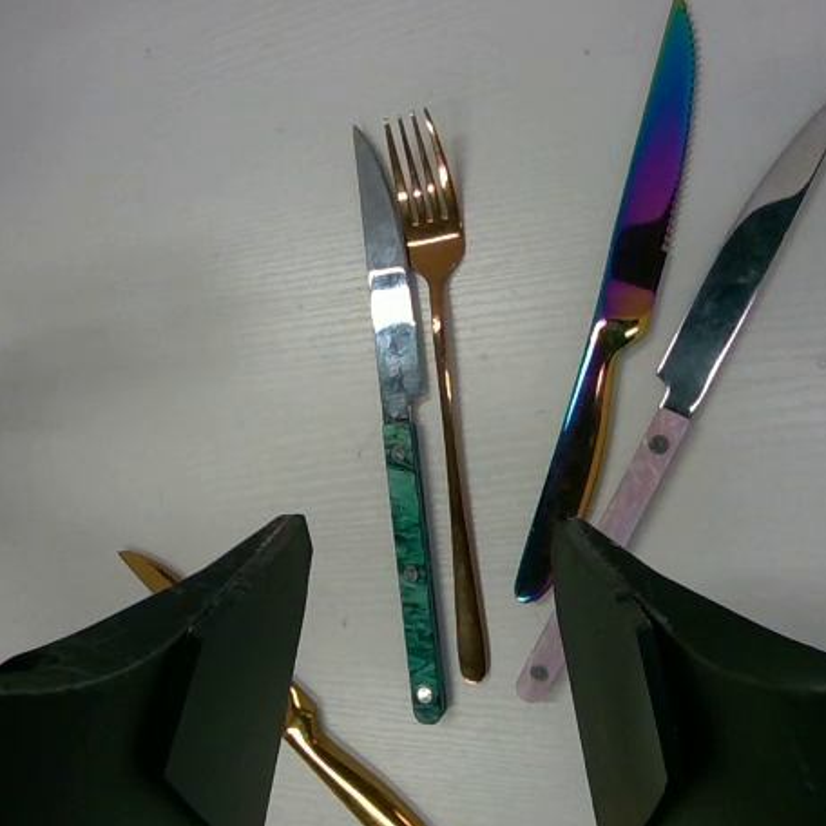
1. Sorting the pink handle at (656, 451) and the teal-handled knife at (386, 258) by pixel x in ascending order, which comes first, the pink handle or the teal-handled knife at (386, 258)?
the teal-handled knife
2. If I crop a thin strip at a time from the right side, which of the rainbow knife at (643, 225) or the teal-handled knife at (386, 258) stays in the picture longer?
the teal-handled knife
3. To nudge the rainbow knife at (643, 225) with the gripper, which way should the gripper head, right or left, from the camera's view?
right
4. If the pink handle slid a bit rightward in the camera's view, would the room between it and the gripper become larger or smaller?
larger
